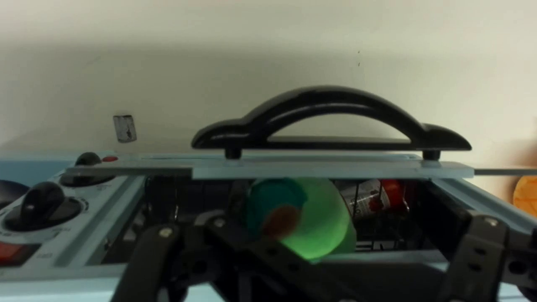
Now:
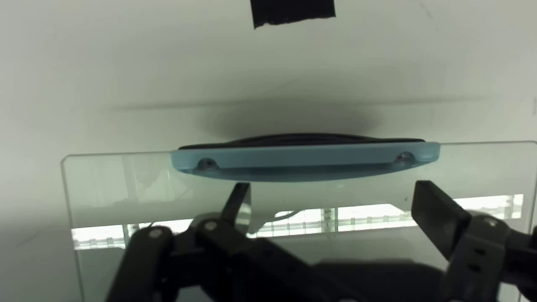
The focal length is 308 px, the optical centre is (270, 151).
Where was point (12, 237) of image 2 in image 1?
[80, 58]
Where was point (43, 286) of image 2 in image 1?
[102, 99]
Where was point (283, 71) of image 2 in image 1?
out of view
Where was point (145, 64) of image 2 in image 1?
out of view
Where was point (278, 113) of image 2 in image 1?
out of view
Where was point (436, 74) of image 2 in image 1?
out of view
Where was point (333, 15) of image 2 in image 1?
out of view
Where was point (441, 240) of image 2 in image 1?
on the gripper
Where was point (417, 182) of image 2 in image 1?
on the gripper
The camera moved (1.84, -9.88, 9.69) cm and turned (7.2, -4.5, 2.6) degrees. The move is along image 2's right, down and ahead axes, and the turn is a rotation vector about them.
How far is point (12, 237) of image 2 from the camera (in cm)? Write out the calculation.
Same point in image 1: (80, 58)
Lens distortion: small
With the camera's turn undone = (80, 58) rotated by (-7.2, 4.5, -2.6) degrees = (114, 109)
Disparity in y = 109 − 237 = -128 px
Pixels from centre = 109 − 151 = -42 px
Depth = (focal length × move down − pixels from centre × move ahead) ÷ disparity = (308 × (-9.88) − (-42) × 9.69) ÷ (-128) = (-3043.04 − (-406.98)) ÷ (-128) = -2636.06 ÷ (-128) = 20.6 cm
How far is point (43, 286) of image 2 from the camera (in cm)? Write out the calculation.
Same point in image 1: (102, 99)
Lens distortion: small
With the camera's turn undone = (102, 99) rotated by (-7.2, 4.5, -2.6) degrees = (133, 146)
Disparity in y = 146 − 286 = -140 px
Pixels from centre = 146 − 151 = -5 px
Depth = (focal length × move down − pixels from centre × move ahead) ÷ disparity = (308 × (-9.88) − (-5) × 9.69) ÷ (-140) = (-3043.04 − (-48.45)) ÷ (-140) = -2994.59 ÷ (-140) = 21.4 cm
